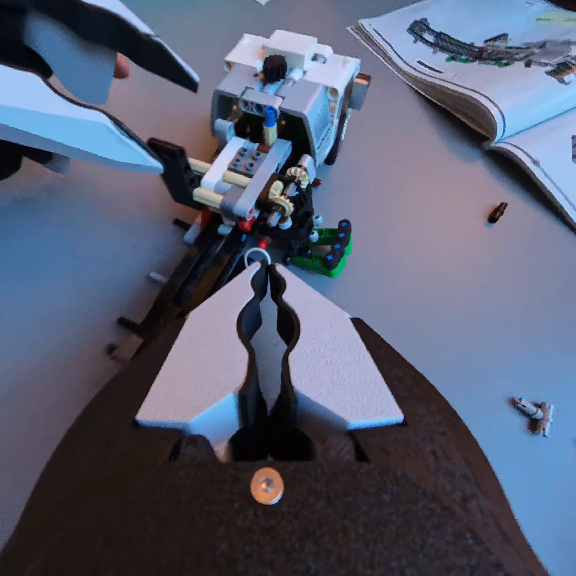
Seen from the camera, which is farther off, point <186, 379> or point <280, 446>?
Point <280, 446>
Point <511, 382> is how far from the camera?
~6.0 in
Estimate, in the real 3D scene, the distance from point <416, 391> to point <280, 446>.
~3.6 in
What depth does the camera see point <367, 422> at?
~2.5 in
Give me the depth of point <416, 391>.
~2.8 in
